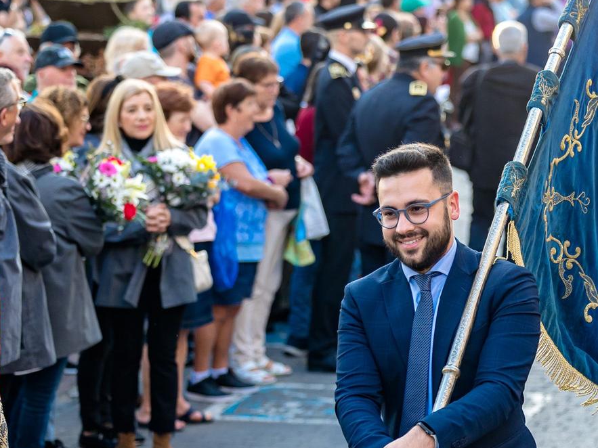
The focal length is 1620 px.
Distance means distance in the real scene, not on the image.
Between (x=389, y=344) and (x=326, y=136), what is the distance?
689 centimetres

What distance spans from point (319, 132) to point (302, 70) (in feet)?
6.47

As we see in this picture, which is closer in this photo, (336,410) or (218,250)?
(336,410)

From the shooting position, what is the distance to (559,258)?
526cm

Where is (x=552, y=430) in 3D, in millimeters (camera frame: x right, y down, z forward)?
(1517, 1234, 9591)

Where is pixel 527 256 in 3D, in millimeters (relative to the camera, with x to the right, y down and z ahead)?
(741, 106, 5231)

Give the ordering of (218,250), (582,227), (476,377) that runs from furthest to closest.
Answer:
1. (218,250)
2. (582,227)
3. (476,377)

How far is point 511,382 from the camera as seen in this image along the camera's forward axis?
14.5 ft

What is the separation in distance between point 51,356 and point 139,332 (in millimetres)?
1070

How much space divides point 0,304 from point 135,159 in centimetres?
219

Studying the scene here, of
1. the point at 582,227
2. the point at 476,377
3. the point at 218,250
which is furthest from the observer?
the point at 218,250

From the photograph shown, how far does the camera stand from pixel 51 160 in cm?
818

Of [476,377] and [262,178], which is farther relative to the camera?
[262,178]

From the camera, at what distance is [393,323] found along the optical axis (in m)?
4.54

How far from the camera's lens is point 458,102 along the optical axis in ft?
45.7

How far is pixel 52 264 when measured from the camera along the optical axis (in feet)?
26.1

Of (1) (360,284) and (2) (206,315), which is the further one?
(2) (206,315)

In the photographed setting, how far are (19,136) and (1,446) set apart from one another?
3175mm

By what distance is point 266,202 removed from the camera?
10387mm

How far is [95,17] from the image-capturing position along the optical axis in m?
15.3

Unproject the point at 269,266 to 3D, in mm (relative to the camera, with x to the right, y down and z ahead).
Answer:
(-195, 290, 10965)

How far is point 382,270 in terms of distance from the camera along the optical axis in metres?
4.69

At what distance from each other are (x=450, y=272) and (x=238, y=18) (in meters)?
10.2
